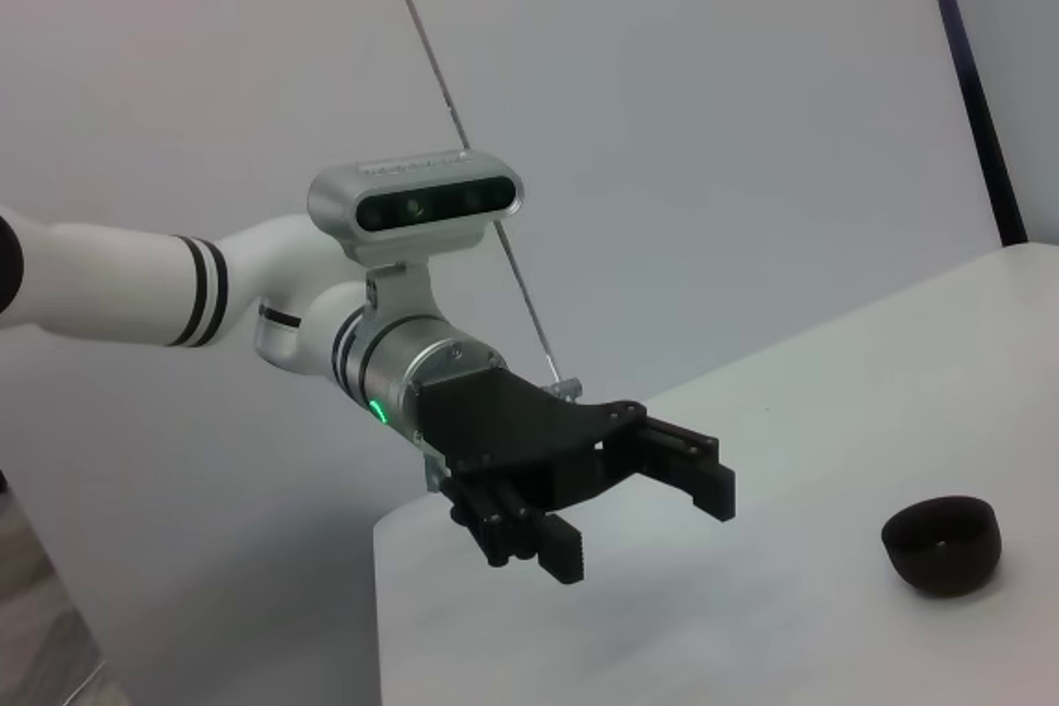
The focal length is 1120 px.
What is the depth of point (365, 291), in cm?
61.6
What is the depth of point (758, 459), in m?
0.73
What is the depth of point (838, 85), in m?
0.91
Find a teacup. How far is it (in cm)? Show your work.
Position in the image: (943, 546)
Opposite edges: (892, 565), (999, 529)
Size in the image = √((999 − 892)² + (565 − 529)²) = 113 px
True size ≈ 5.0 cm
Distance from the camera = focal length × true size / size in the image = 1120 × 5.0 / 113 = 49.6 cm
